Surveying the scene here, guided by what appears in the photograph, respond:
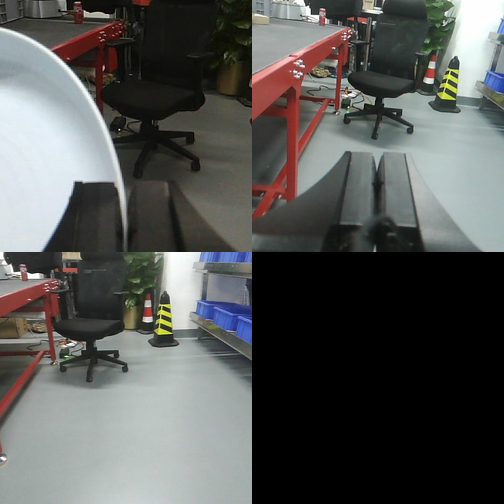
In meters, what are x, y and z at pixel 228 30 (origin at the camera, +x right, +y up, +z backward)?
(0.821, 0.766, -3.066)

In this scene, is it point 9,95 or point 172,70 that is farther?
point 172,70

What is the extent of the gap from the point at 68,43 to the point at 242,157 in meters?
1.259

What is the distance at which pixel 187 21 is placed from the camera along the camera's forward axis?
2.261 m

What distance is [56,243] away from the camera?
0.291 feet

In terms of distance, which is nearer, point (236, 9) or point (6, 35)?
point (6, 35)

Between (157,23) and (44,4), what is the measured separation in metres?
0.905

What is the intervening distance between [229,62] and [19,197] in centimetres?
310.6

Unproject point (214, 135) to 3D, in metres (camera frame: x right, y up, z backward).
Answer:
(0.613, -0.066, -2.689)

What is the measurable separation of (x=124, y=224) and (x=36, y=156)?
0.251 ft

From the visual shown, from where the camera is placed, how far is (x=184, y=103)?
2.144 metres

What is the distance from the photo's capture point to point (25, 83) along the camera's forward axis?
172mm

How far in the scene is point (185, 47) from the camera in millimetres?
2270

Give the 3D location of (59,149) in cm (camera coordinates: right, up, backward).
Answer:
(-2.8, -1.0, -16.3)

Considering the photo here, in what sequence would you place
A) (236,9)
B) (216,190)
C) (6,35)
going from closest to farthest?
(6,35)
(216,190)
(236,9)

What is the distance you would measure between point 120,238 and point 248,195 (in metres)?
2.089

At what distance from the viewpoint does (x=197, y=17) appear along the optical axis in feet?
7.324

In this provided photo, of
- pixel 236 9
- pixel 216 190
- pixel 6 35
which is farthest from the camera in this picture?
pixel 236 9

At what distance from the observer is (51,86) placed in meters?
0.165

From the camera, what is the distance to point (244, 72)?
3.234 meters

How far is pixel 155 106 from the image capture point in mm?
2016

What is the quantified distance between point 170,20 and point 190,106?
1.782ft
